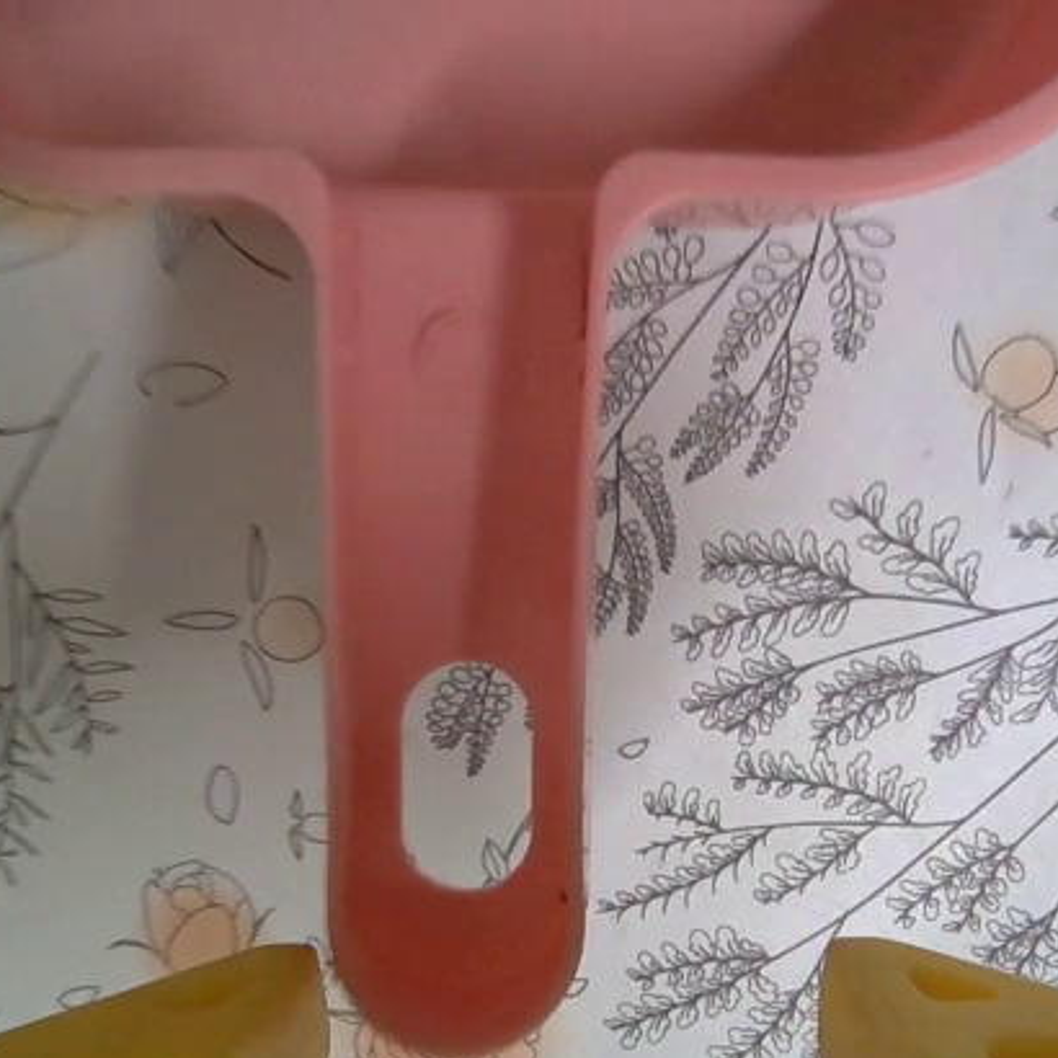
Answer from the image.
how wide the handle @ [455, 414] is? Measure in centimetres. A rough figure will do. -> The real width of the handle @ [455, 414] is roughly 3 centimetres.
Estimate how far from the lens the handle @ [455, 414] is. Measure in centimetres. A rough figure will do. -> The distance between the lens and the handle @ [455, 414] is 10 centimetres.
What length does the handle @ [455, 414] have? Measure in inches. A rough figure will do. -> The true length of the handle @ [455, 414], not its pixel size, is 3 inches.
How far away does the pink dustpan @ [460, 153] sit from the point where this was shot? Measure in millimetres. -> The pink dustpan @ [460, 153] is at a depth of 120 millimetres.
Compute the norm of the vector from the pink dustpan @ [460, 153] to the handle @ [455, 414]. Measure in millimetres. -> The vector from the pink dustpan @ [460, 153] to the handle @ [455, 414] has a length of 38 millimetres.
